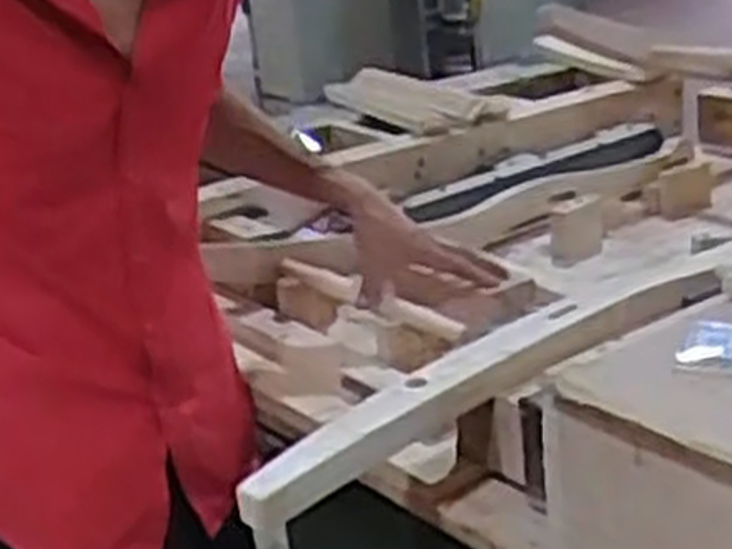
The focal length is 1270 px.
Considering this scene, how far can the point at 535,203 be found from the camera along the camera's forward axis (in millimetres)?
1547

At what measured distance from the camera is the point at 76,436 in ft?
3.65

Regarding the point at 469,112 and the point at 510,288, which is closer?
the point at 510,288

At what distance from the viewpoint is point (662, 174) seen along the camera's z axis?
160.4cm

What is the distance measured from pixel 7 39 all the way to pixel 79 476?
1.196 feet

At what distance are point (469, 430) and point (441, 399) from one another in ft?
0.39

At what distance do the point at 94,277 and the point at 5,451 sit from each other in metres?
0.17

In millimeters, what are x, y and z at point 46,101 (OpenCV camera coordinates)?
(-254, -138, 1068)

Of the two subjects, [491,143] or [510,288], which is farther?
[491,143]

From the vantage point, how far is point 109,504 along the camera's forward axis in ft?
3.68

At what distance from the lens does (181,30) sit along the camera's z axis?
42.81 inches

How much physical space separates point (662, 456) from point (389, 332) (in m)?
0.49

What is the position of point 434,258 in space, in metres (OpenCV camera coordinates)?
(0.071, -0.016, 1.305)

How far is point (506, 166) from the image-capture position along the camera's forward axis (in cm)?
160.1

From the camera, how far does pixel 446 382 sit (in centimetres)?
100.1

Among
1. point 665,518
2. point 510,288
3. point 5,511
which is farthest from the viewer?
point 510,288

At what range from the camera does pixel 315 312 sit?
1.40m

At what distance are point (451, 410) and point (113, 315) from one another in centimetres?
31.1

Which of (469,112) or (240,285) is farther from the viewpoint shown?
(469,112)

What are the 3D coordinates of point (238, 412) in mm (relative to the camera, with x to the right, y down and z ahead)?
(-121, 133, 1229)

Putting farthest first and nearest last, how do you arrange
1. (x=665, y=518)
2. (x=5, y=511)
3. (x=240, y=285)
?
(x=240, y=285), (x=5, y=511), (x=665, y=518)

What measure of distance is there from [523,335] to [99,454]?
0.38 m

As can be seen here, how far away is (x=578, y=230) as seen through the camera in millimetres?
1521
